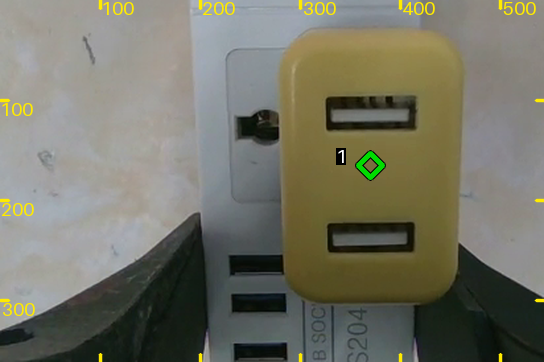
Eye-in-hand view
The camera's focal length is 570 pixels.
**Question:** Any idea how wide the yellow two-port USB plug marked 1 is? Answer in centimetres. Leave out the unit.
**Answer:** 2.7

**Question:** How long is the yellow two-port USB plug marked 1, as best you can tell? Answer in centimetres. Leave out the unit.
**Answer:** 4.3

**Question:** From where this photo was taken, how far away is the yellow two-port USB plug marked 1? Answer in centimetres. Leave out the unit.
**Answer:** 8.5

